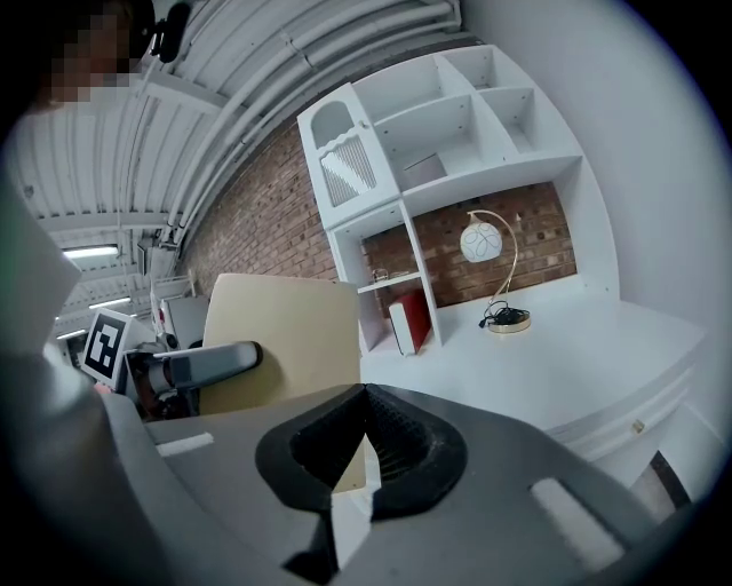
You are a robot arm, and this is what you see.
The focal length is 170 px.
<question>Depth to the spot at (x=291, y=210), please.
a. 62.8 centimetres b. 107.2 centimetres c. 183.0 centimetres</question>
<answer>b</answer>
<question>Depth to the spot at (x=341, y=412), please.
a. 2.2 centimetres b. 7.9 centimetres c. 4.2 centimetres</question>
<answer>b</answer>
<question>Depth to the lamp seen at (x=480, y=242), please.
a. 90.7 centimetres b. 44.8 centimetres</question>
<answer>b</answer>
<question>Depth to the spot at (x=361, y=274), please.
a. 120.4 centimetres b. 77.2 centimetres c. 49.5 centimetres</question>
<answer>b</answer>
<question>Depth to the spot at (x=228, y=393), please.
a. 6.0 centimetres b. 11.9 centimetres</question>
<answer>b</answer>
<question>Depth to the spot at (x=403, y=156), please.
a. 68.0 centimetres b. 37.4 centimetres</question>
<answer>a</answer>
